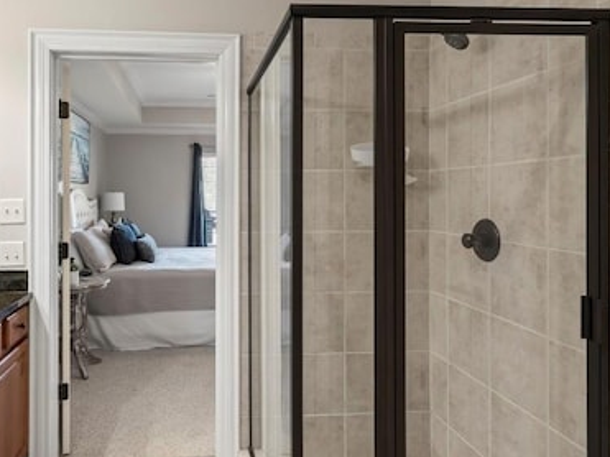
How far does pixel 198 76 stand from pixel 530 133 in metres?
3.90

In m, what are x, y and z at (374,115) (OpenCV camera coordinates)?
(0.19, -0.33, 1.46)

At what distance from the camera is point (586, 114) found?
5.16 ft

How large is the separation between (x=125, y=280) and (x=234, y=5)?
251 centimetres

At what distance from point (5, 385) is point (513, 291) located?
6.28 feet

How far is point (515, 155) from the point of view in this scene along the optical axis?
1.62 metres

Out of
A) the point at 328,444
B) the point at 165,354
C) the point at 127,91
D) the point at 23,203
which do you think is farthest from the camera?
the point at 127,91

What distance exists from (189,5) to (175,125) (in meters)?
4.67

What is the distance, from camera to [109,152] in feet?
22.1

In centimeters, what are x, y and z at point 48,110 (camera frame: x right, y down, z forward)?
(-119, -55, 206)

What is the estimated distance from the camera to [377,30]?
140 cm

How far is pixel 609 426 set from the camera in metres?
1.60

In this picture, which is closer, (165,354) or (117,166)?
(165,354)

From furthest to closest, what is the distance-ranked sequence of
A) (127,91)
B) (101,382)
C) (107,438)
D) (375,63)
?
(127,91) → (101,382) → (107,438) → (375,63)

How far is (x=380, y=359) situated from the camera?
58.5 inches

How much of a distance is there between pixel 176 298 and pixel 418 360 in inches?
112

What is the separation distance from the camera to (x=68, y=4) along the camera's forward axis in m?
2.06

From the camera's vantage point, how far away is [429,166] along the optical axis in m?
1.50

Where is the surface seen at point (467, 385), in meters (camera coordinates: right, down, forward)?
(0.49, 0.48, 1.65)

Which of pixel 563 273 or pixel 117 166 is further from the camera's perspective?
pixel 117 166

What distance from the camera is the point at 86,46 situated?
6.79 ft

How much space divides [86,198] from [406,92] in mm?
4889

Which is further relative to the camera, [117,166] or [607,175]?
[117,166]
